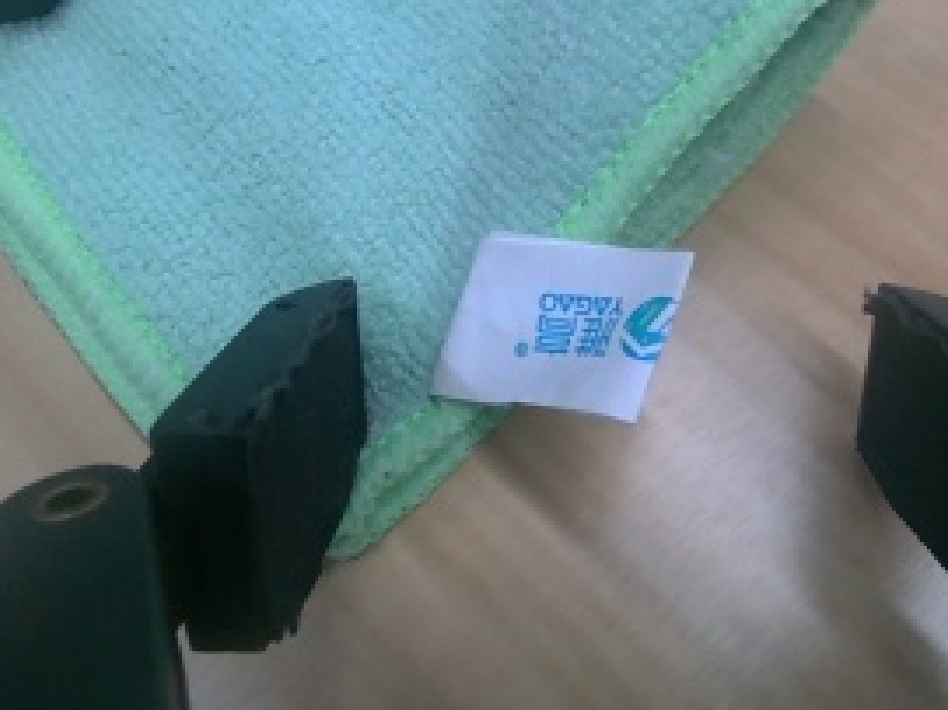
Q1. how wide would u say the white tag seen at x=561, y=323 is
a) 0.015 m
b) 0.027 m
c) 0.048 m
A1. b

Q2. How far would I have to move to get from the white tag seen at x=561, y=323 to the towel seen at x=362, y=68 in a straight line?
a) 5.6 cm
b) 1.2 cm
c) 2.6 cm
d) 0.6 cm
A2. a

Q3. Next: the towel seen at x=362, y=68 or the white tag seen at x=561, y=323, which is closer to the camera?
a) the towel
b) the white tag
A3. b

